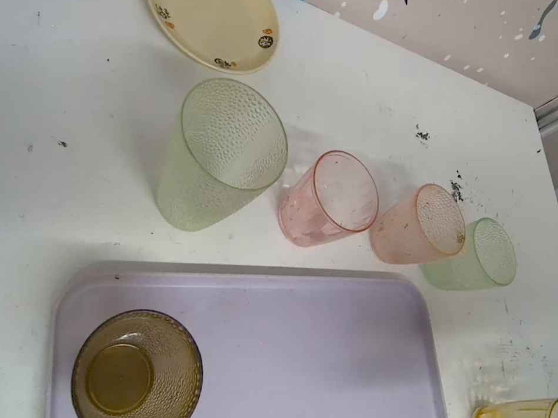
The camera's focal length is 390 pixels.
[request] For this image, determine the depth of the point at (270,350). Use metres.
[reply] 0.348
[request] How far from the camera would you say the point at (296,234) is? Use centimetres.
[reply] 38.3
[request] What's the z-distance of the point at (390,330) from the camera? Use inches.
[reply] 16.8
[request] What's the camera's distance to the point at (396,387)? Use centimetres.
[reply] 40.5
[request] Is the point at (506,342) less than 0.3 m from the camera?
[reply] No
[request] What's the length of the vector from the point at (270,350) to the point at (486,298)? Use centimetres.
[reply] 34.3
